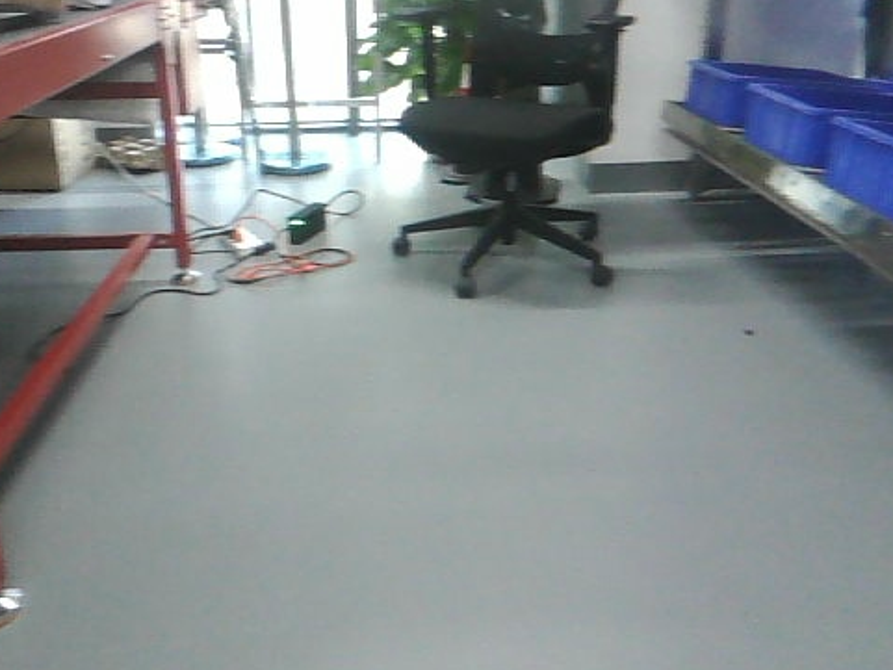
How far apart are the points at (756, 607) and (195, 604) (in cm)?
86.1
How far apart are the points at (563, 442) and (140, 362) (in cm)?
112.0
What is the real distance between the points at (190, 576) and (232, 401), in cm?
59.8
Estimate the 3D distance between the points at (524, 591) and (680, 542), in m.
0.30
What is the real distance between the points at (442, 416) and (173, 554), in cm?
66.8
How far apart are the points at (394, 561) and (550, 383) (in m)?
0.68
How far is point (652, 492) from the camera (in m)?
1.65
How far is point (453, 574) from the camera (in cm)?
148.4
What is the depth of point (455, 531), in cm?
158.1
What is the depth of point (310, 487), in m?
1.72
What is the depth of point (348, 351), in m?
2.28
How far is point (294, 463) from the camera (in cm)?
183.7
